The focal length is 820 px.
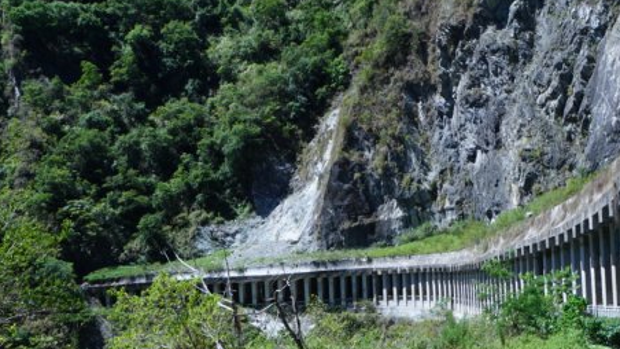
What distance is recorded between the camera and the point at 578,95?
38.3 meters

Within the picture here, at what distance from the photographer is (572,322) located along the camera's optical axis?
17264 mm

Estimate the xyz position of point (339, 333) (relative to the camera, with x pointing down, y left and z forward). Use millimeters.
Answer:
(5441, -1035, 28019)

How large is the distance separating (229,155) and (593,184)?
51.0 meters

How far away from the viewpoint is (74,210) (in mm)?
67810

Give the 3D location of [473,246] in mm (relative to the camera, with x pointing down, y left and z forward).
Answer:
(3209, -7320, 36091)

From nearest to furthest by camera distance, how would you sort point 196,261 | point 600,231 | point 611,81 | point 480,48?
point 600,231
point 611,81
point 480,48
point 196,261

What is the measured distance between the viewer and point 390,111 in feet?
185

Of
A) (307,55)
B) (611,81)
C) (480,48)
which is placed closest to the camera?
(611,81)

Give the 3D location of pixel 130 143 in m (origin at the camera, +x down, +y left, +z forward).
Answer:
(-2.76, 16.47, 79.05)

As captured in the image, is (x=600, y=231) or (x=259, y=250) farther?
(x=259, y=250)

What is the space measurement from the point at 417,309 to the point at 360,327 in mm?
10457

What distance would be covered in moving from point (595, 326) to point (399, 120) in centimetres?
3919

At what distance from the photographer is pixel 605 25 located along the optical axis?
37.1m

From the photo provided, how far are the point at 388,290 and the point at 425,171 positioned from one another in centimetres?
992

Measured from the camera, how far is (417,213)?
53422 millimetres

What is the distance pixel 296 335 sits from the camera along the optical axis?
73.6 feet

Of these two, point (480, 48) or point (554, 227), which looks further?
point (480, 48)

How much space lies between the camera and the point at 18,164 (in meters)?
76.6

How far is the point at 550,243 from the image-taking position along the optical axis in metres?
25.6

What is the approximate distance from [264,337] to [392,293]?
2281 cm

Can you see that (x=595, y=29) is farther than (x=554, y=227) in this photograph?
Yes

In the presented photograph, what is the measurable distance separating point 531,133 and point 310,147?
90.9 feet
